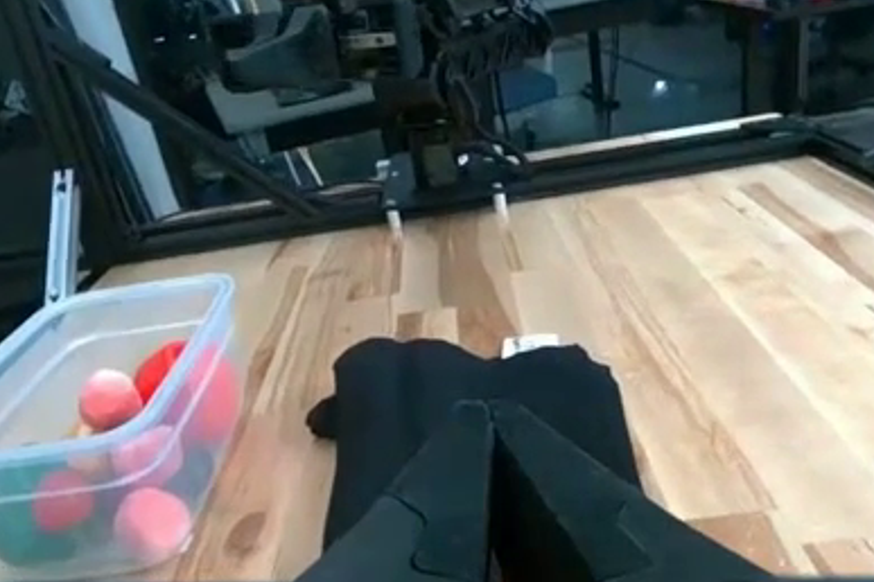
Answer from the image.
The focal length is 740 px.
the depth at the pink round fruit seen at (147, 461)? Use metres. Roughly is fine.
0.32m.
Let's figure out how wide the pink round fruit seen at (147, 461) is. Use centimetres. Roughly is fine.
3cm.
